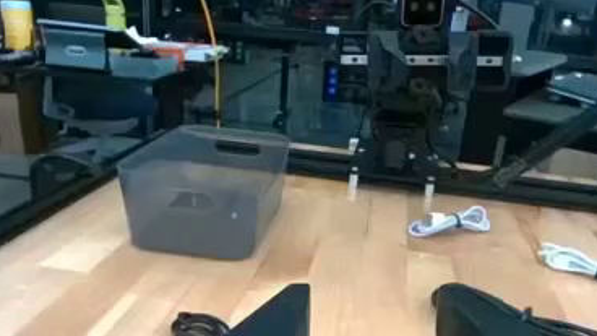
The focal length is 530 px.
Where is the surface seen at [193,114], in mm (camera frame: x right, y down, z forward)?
(-565, -285, 2937)

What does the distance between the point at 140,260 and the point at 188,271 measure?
0.175ft

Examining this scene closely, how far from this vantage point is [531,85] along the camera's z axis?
40.75 inches

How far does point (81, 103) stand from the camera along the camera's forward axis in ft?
8.76

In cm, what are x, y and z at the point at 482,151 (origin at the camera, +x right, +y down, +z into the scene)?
(35.0, -3.0, 98.7)

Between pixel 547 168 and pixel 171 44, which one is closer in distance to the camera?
pixel 547 168

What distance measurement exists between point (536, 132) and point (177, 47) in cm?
180.4

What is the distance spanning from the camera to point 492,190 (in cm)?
75.4

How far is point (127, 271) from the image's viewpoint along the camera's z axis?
0.49m

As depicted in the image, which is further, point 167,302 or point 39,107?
point 39,107

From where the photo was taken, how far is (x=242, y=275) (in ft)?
1.62

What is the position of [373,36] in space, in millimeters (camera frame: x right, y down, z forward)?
(81, -138, 570)

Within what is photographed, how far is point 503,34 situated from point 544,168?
1.237 feet

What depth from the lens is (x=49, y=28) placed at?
206.5cm

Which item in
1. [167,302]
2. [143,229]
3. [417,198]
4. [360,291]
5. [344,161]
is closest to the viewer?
[167,302]

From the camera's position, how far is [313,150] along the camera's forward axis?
0.85m

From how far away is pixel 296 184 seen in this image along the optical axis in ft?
2.51

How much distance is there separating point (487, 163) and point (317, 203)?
445mm

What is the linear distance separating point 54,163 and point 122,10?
1846 mm

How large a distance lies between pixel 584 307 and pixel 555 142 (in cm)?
30.5

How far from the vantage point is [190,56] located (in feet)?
7.87

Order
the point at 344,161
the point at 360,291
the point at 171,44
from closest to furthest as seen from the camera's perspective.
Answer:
the point at 360,291, the point at 344,161, the point at 171,44

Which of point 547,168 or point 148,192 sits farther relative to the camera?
point 547,168
